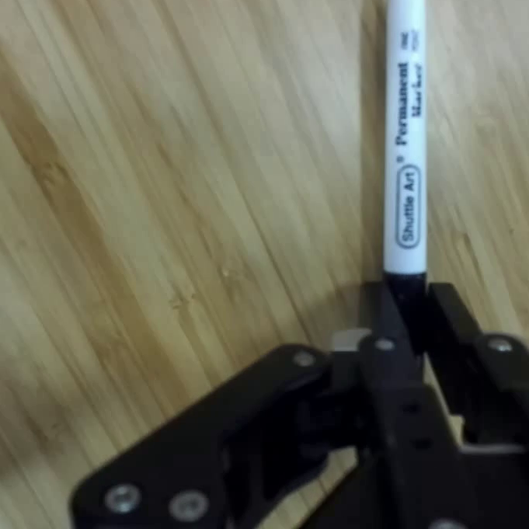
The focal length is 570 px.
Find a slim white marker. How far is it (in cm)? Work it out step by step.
Position in the image: (405, 148)
Edge pixels: (385, 123), (426, 123)
Span in the image = 426 − 385 = 41 px
True span ≈ 1.1 cm
Depth = focal length × true span ÷ span in the image = 570 × 1.1 ÷ 41 = 15.3 cm
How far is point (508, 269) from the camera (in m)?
0.191
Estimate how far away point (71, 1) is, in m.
0.139
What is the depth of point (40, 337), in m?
0.145
